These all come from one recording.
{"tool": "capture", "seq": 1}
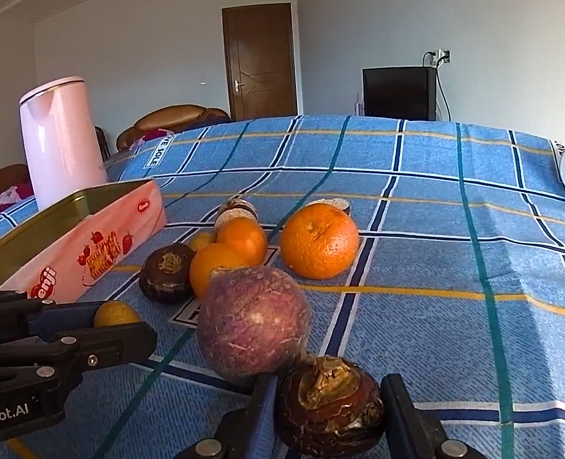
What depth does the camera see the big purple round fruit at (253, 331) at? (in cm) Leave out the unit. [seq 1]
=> 11.4
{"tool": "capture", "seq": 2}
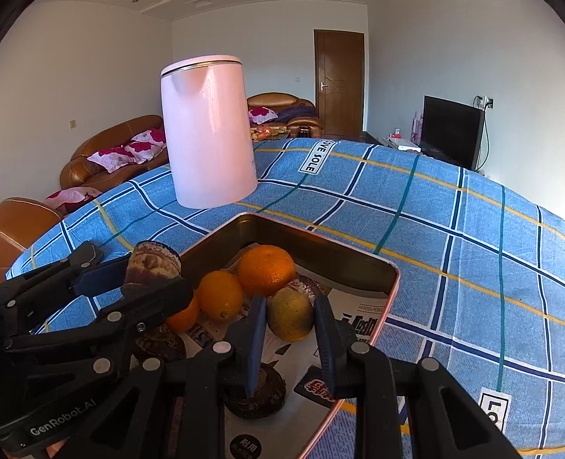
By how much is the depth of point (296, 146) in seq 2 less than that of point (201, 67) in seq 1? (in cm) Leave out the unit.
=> 351.9
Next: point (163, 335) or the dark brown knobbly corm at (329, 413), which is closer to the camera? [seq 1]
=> dark brown knobbly corm at (329, 413)
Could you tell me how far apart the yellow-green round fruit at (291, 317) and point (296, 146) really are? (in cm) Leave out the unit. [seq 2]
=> 35.7
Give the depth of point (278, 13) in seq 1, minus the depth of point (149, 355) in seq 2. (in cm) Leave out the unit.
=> 377.5
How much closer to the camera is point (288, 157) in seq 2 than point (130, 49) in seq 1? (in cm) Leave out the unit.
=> 318.3
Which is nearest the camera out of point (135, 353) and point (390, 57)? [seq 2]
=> point (135, 353)
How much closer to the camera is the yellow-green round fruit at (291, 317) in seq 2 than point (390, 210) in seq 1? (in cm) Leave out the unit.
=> 18.6
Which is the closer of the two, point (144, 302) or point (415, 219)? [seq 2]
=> point (144, 302)
